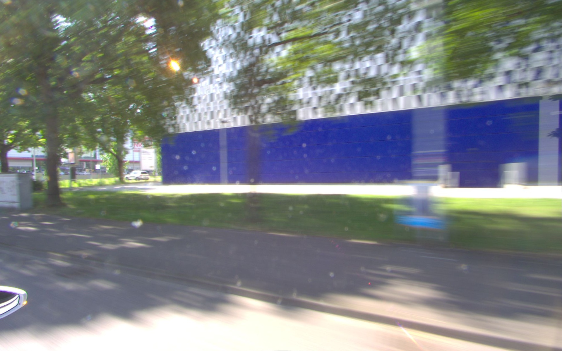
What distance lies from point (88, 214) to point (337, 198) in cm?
964

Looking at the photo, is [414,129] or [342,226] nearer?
[342,226]

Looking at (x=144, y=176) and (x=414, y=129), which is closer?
(x=414, y=129)

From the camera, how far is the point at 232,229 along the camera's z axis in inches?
298

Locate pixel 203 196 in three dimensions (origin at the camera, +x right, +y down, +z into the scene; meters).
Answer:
(-3.98, 0.79, 14.76)

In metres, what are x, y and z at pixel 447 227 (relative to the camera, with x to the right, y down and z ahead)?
(4.02, 1.08, 6.95)

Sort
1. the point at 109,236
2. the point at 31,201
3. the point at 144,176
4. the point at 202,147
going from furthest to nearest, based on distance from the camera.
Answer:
the point at 144,176 → the point at 202,147 → the point at 31,201 → the point at 109,236

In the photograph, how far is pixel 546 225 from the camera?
22.1ft

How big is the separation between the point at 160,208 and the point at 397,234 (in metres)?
9.64

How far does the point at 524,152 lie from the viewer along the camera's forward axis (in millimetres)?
16517

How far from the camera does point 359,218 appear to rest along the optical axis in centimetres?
835

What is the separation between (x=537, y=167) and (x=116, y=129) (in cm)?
2361

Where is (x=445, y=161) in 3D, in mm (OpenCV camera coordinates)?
(10408, -1219, 18225)

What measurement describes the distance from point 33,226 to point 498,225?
13028mm

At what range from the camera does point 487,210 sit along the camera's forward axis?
29.0 ft

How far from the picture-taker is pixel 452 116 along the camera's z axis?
17990mm

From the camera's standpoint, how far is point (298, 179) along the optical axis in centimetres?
2258

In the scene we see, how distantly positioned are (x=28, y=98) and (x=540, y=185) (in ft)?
81.2

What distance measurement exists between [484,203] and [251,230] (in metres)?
8.18

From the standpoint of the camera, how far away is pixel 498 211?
352 inches

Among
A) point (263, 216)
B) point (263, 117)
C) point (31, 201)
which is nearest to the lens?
point (263, 216)

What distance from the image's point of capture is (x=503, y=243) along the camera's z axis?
17.3 ft

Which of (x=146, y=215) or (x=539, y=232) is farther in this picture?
(x=146, y=215)
